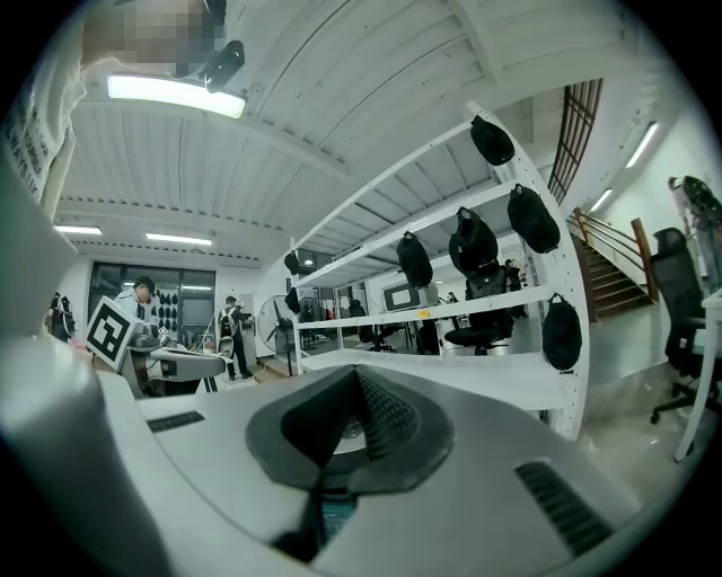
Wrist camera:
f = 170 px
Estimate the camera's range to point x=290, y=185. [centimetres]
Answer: 210.4cm
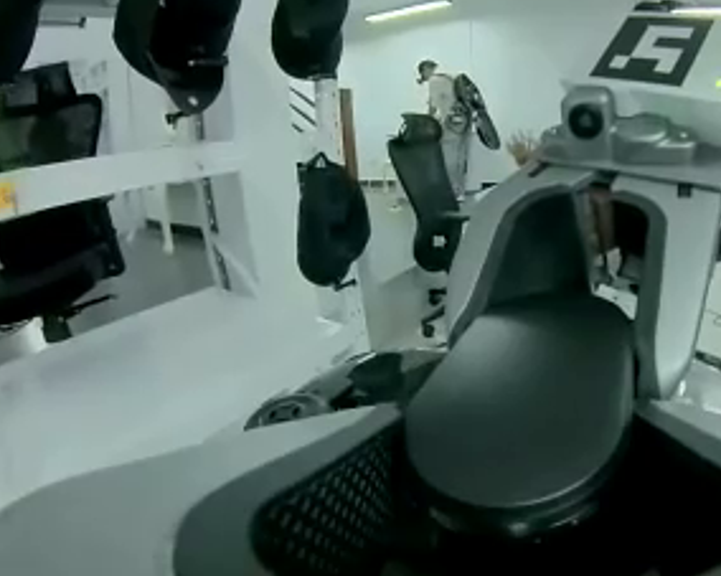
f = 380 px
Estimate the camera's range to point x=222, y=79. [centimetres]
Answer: 57.6cm
